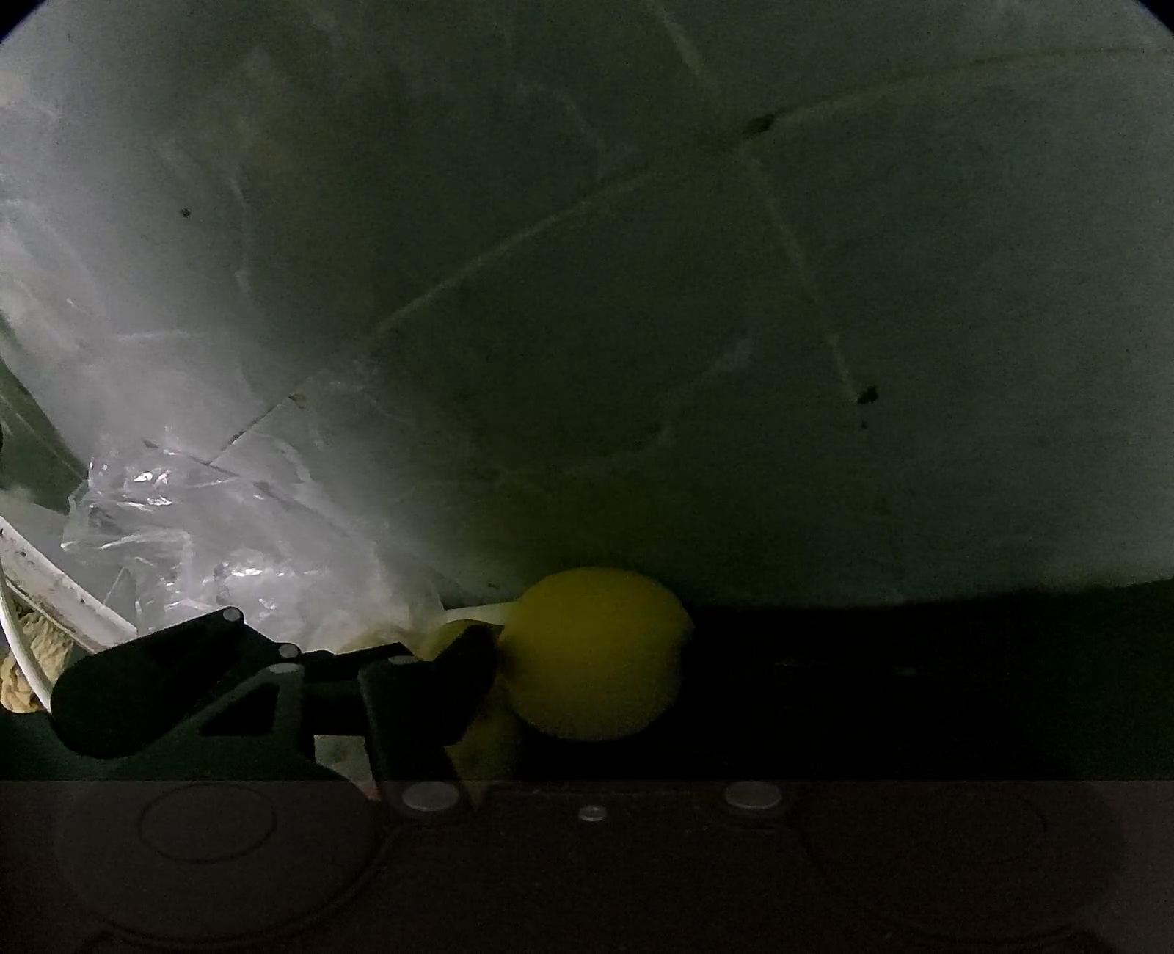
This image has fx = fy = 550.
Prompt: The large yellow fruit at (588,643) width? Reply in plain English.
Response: The estimated width of the large yellow fruit at (588,643) is 5.1 cm.

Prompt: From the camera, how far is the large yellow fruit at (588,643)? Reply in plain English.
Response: Along the camera's viewing axis, the large yellow fruit at (588,643) is 14.1 cm out.

